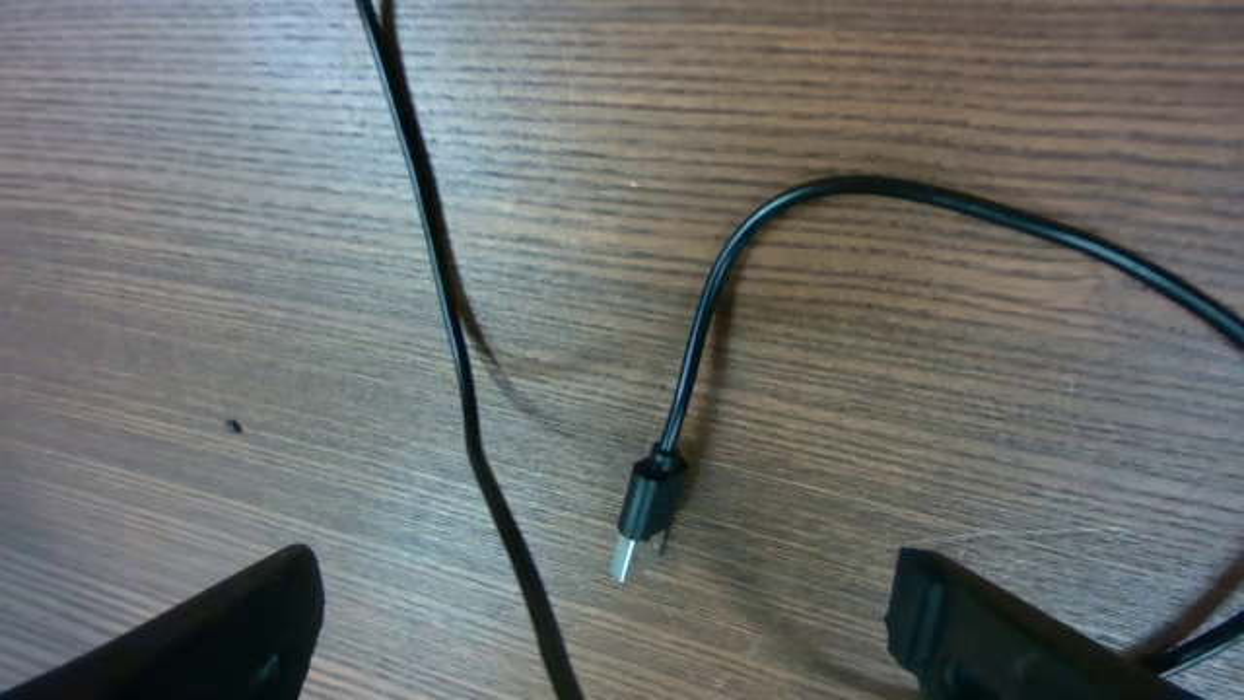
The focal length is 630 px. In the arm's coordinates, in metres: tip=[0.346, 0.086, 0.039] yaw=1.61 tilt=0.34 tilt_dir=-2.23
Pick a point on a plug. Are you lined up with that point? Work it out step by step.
Plug: pixel (657, 475)
Spot straight below the gripper: (668, 471)
Gap right in the picture ≈ -0.002 m
Gap up in the picture ≈ -0.001 m
Picture right, in the arm's axes = (cos(yaw), sin(yaw)) = (cos(1.61), sin(1.61)) = (-0.039, 0.999)
Picture up, in the arm's axes = (-sin(yaw), cos(yaw)) = (-0.999, -0.039)
Move = gap right × picture right + gap up × picture up = -0.002 × (-0.039, 0.999) + (-0.001) × (-0.999, -0.039) = (0.001, -0.002) m
Target = tip + move = (0.346, 0.086) + (0.001, -0.002) = (0.347, 0.084) m
Distance to move = √(0.001² + (-0.002)²) = 0.002 m
Lined up (within 0.02 m)? 0.002 < 0.02, so yes
